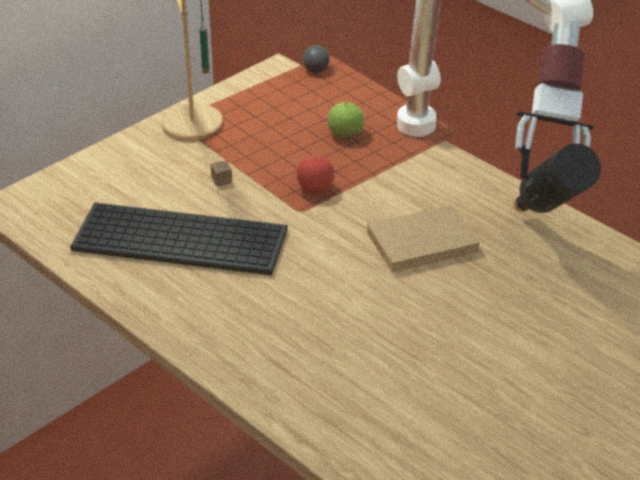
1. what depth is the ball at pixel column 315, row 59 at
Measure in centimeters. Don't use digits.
Two hundred seventy-one centimetres.
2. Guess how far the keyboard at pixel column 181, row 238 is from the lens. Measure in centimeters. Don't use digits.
Two hundred twenty-eight centimetres.
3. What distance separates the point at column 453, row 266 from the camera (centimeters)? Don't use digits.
Two hundred twenty-five centimetres.
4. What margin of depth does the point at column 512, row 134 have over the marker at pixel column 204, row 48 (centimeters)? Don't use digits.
One hundred eighty-five centimetres.
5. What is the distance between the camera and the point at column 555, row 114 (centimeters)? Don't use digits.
Two hundred twenty-one centimetres.
